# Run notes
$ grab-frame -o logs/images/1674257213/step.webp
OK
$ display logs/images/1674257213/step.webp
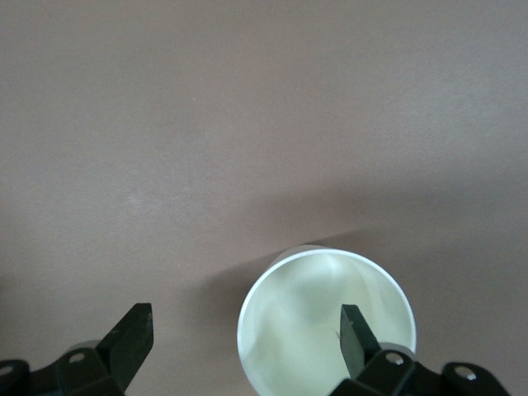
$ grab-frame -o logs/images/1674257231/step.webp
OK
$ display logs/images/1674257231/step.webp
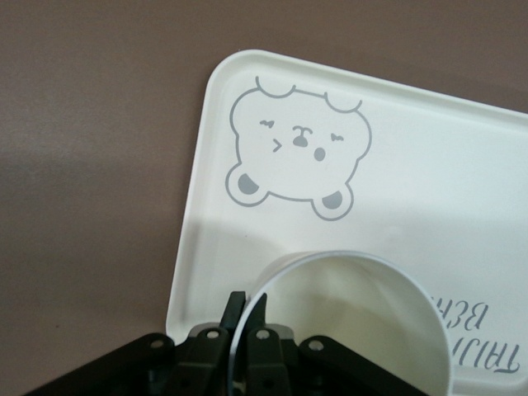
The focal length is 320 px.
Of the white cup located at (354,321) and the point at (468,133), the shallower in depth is the white cup located at (354,321).
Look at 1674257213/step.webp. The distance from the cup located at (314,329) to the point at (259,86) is 168 mm.
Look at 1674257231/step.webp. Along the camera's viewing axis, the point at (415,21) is 235 mm out.
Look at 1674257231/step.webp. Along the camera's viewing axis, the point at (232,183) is 224 mm out.
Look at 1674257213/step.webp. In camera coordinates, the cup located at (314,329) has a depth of 210 mm.
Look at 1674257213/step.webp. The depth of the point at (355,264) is 198 mm.
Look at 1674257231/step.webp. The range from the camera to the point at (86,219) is 217 mm.
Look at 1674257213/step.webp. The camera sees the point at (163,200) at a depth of 221 mm.
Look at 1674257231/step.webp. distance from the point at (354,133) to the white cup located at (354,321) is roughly 129 mm
